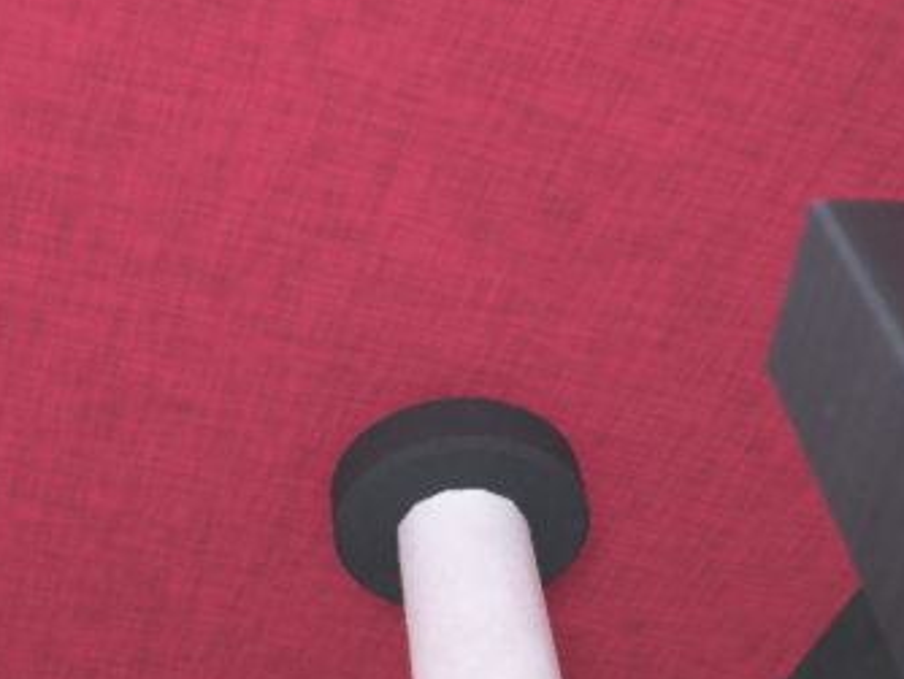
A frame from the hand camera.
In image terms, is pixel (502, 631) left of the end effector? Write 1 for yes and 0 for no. 0
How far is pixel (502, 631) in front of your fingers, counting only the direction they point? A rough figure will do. 187 mm.
